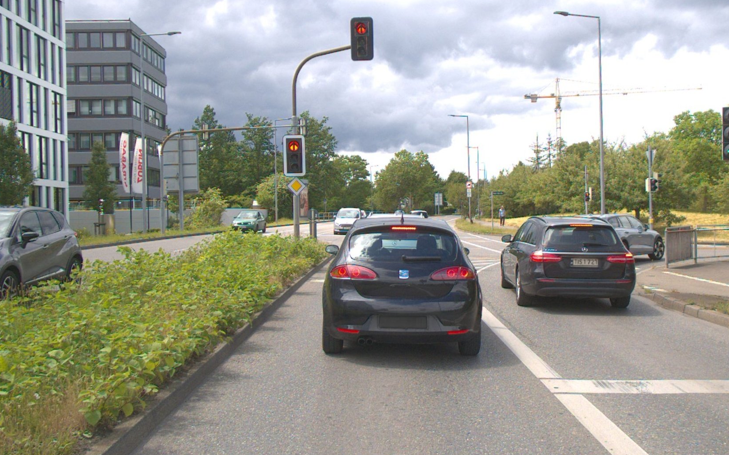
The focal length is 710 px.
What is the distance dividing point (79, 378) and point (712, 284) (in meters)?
13.6

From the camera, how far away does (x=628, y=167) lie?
48.5m

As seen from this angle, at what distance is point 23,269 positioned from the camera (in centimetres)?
1151

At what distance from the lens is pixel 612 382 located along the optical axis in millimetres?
6426

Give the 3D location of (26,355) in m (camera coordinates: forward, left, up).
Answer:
(5.58, 2.59, -0.94)

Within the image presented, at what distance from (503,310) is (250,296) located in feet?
15.5

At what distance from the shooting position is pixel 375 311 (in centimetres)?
707

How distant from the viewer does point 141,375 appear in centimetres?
492

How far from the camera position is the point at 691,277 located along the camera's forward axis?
54.2ft

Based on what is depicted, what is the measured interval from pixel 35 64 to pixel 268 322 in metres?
49.1

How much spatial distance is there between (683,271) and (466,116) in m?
52.1

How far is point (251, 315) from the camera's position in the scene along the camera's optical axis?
9.45 metres

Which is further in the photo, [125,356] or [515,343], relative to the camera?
[515,343]

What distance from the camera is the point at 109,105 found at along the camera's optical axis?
75.6 m

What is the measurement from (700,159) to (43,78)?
56.4 meters

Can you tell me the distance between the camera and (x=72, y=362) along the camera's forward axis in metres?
5.51

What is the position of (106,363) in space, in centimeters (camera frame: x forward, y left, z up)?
(581, 207, -104)

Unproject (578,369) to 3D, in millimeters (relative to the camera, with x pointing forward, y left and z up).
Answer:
(7103, -2145, -1358)

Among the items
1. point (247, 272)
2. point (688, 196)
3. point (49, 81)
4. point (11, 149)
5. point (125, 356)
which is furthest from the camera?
point (49, 81)

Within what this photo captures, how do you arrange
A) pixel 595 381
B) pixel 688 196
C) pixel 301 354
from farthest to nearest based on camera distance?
1. pixel 688 196
2. pixel 301 354
3. pixel 595 381

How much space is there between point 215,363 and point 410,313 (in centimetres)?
195

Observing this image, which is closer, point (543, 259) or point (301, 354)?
point (301, 354)

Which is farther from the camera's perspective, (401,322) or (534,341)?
(534,341)
